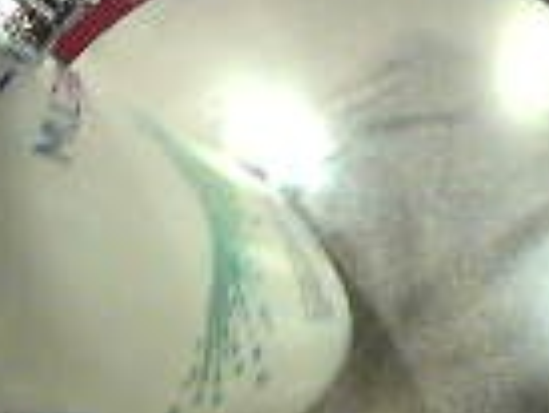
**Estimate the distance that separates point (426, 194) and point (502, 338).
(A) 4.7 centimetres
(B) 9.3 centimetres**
(A) 4.7 centimetres

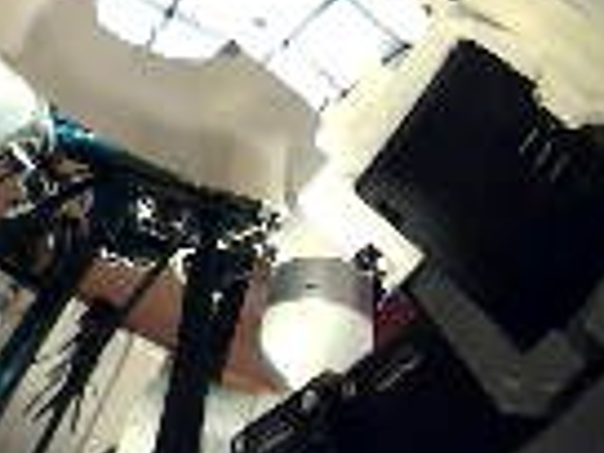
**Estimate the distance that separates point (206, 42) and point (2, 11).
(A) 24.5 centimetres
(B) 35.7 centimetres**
(A) 24.5 centimetres

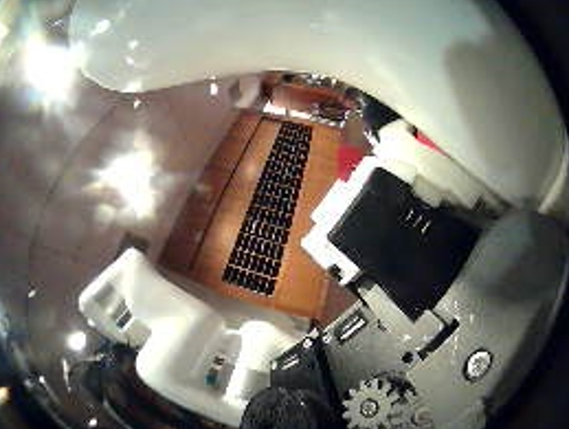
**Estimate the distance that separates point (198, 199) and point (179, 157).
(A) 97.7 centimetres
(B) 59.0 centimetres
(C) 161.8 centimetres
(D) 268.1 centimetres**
(A) 97.7 centimetres

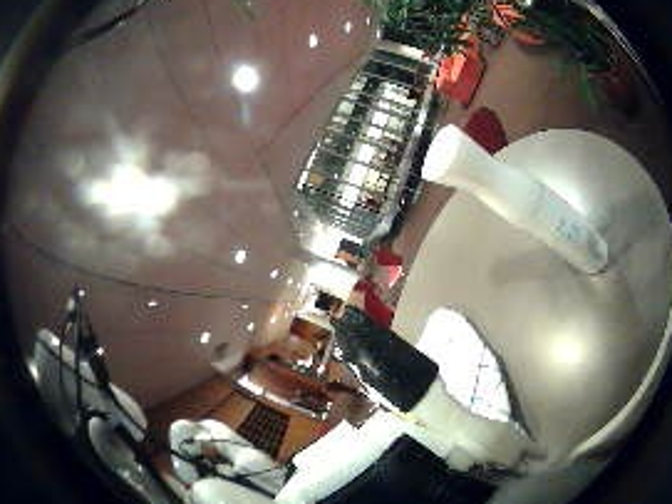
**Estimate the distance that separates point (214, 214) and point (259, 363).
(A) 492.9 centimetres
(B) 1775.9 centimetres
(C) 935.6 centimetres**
(A) 492.9 centimetres

